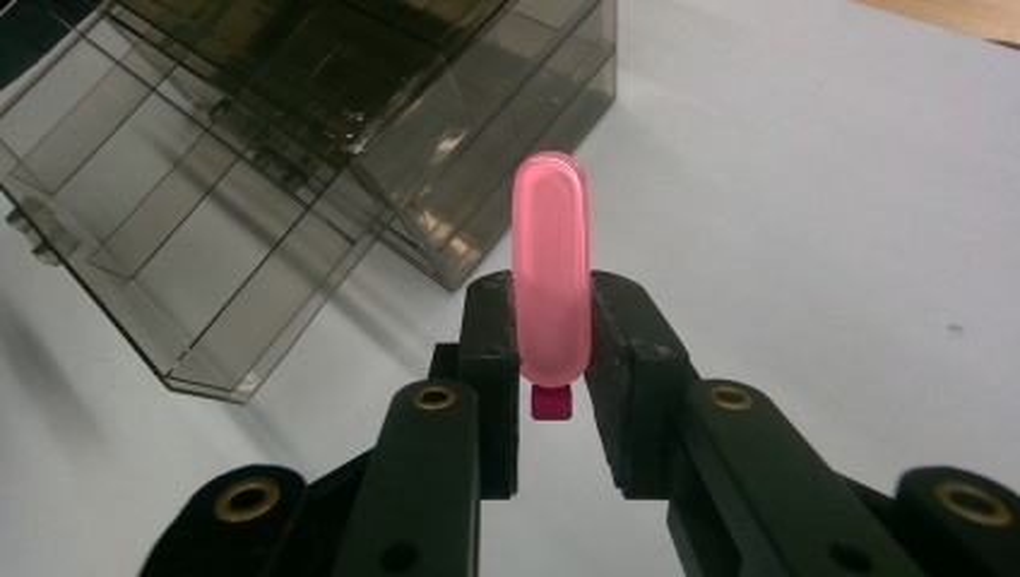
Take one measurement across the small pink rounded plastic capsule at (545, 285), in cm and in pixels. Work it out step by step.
Actual span ≈ 1.3 cm
Endpoints: (513, 286), (588, 285)
Apparent span = √((588 - 513)² + (286 - 285)²) = 75 px
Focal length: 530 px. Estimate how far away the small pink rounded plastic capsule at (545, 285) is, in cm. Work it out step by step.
Depth = focal length × actual span / apparent span = 530 × 1.3 / 75 = 9.2 cm
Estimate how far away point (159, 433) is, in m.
0.247
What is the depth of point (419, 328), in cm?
24.2
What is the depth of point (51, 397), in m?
0.267
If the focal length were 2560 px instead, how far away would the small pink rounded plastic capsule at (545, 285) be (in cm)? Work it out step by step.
Depth = focal length × actual span / apparent span = 2560 × 1.3 / 75 = 44.4 cm
